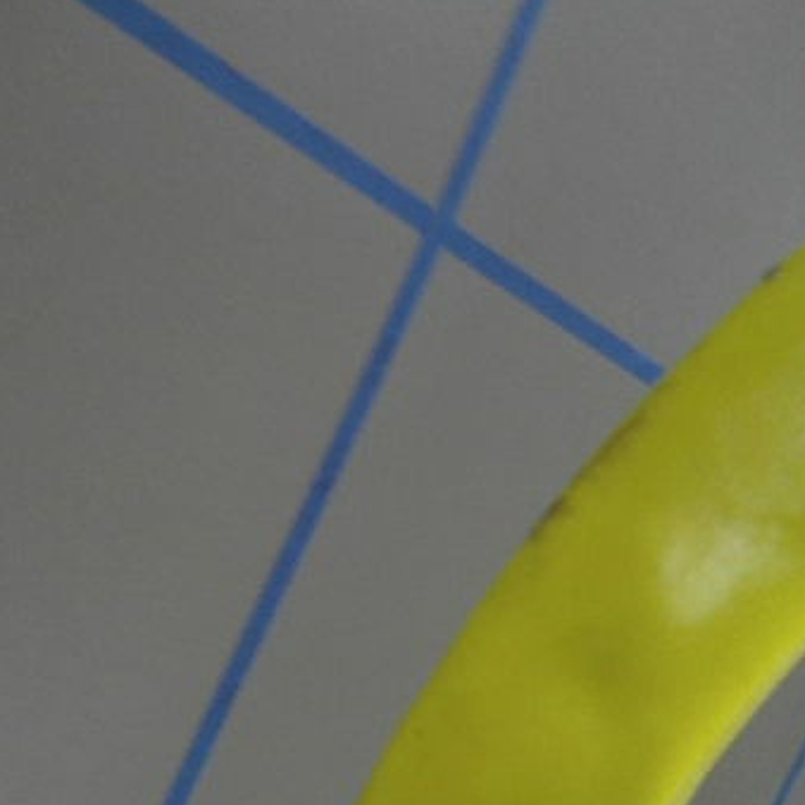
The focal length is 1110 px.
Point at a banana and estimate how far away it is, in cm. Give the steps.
Pixel: (787, 463)
Opposite edges: (539, 526), (772, 687)
Size in the image = √((772 − 539)² + (687 − 526)²) = 283 px
Real size ≈ 3.2 cm
Distance = focal length × real size ÷ size in the image = 1110 × 3.2 ÷ 283 = 12.6 cm
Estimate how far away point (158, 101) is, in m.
0.34
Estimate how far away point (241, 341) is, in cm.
37.8
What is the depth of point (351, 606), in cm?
43.8
